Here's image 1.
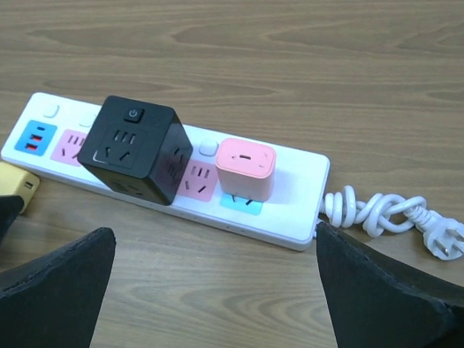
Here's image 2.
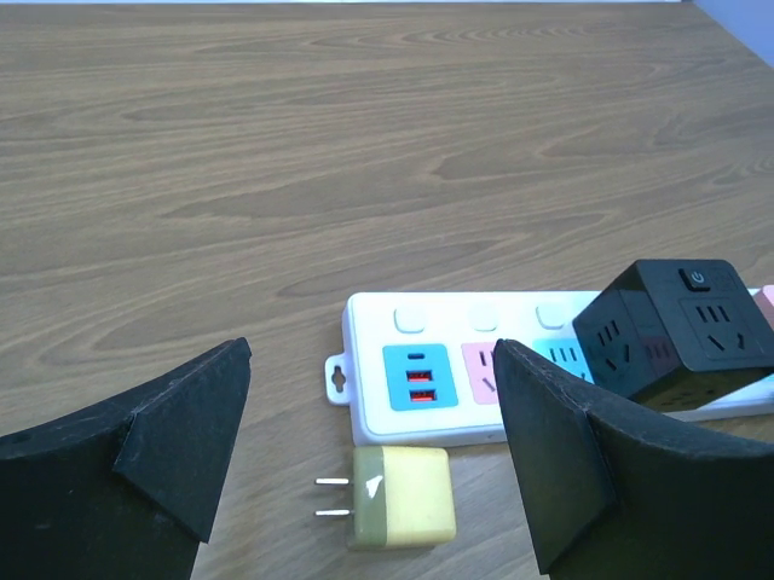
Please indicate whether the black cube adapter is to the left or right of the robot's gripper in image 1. left
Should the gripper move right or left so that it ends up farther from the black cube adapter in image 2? left
